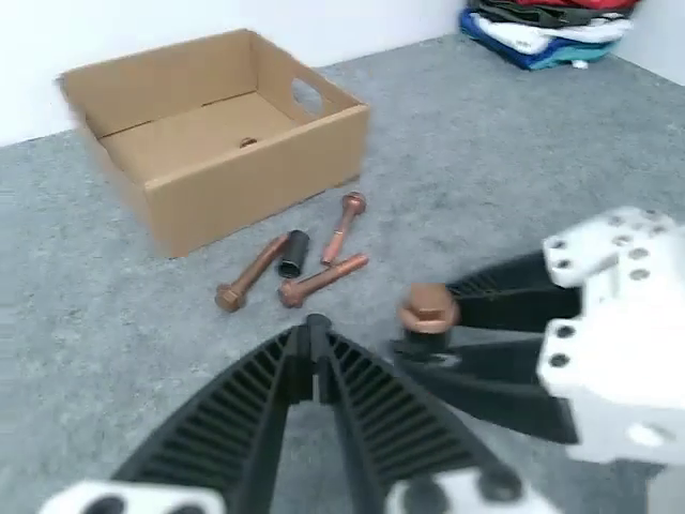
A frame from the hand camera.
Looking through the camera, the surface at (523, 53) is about 60.0 cm away.
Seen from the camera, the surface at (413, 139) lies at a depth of 47.0 cm.
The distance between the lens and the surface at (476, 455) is 8.2 cm.
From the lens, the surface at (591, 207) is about 40.6 cm away.
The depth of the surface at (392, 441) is 8.9 cm.
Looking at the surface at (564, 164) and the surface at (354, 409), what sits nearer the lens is the surface at (354, 409).
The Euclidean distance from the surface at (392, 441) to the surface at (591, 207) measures 38.2 cm.
